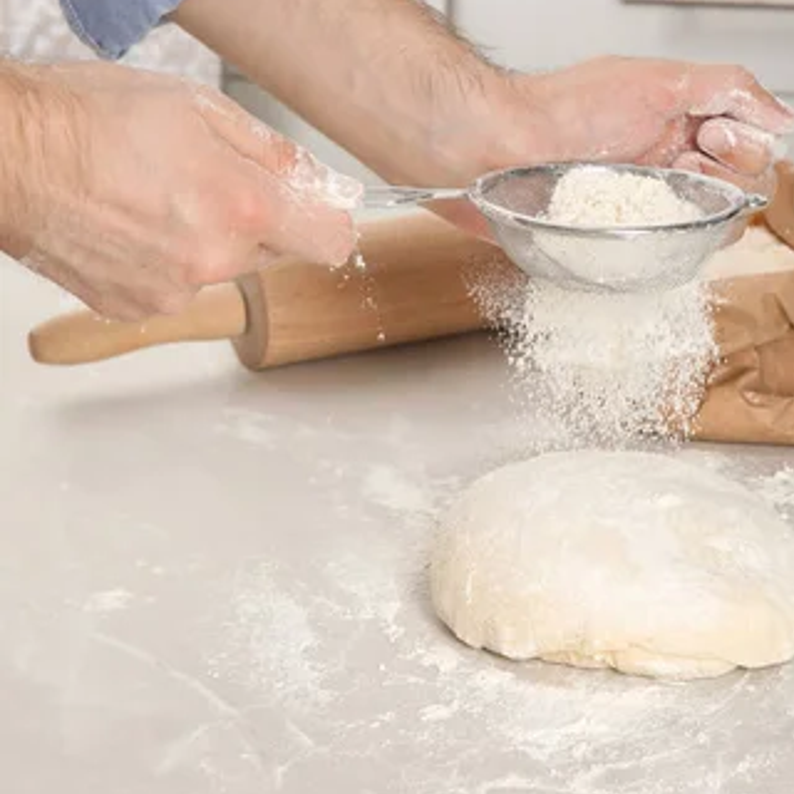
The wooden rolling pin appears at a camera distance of 6.1ft.
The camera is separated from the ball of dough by 5.3ft.
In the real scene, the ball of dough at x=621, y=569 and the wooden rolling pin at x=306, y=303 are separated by 1.0ft, point to point.
